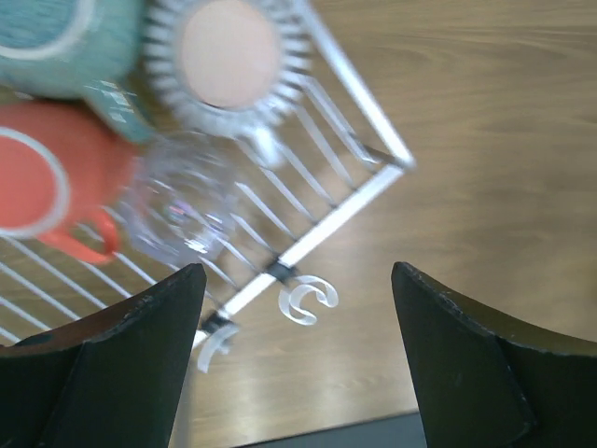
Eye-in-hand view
Q1. Check whether the cup located at (65, 163) sits less than 30 centimetres away from the jaw tips. (Y/N)
A1. Y

Q2. Does reaching the dish rack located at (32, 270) mean moving the hand left or right?
A2. left

Q3. What's the along-axis gap between the gripper tips and the dish rack? Roughly is fine. Spell it out.
A3. ten centimetres

